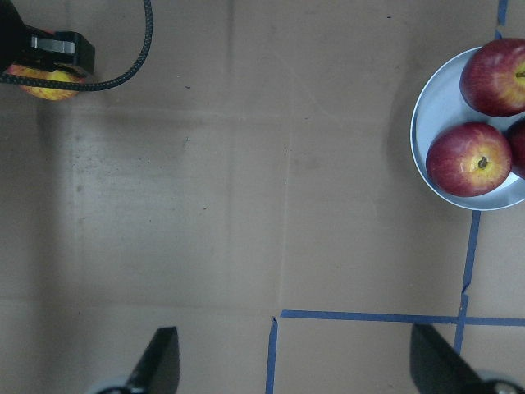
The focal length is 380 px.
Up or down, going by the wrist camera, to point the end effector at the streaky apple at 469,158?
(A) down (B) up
B
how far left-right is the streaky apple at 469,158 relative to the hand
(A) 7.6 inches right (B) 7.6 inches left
A
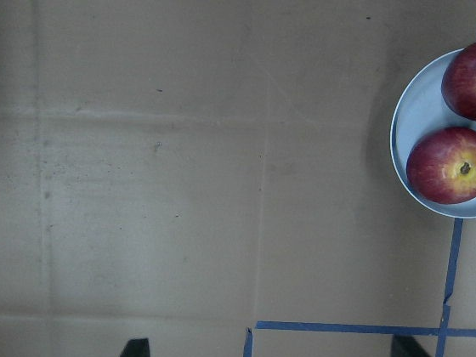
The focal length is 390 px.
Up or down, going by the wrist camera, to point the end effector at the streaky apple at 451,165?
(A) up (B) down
A
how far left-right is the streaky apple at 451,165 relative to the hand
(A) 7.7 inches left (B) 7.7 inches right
B
